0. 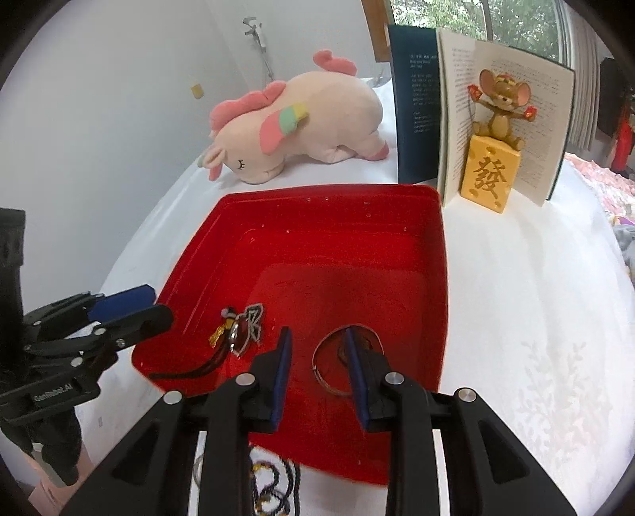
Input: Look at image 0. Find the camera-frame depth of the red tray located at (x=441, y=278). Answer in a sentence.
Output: Its depth is about 151 mm.
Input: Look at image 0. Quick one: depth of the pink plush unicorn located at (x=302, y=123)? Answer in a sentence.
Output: The depth is 294 mm.
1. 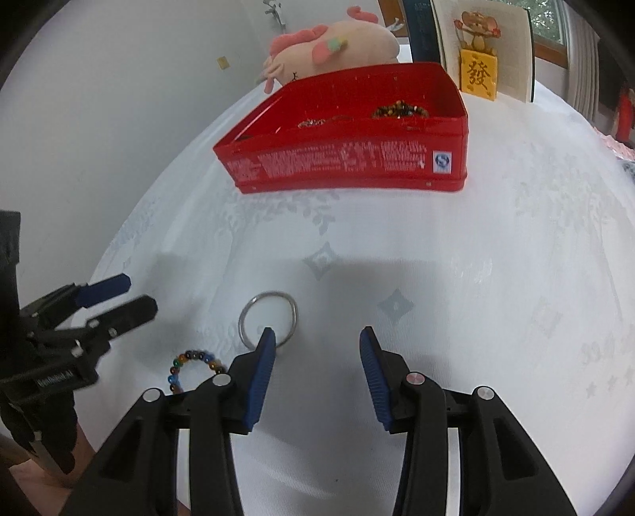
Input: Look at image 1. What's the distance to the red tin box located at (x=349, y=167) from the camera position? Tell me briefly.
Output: 193 mm.
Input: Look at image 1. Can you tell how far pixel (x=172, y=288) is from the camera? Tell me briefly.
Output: 223 mm.
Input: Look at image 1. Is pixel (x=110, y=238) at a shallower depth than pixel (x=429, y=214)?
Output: Nope
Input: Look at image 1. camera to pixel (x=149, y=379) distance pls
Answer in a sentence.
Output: It's 170 mm away.
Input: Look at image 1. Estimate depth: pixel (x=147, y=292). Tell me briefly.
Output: Approximately 238 mm.
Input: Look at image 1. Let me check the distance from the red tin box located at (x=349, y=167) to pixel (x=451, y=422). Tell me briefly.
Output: About 193 mm.
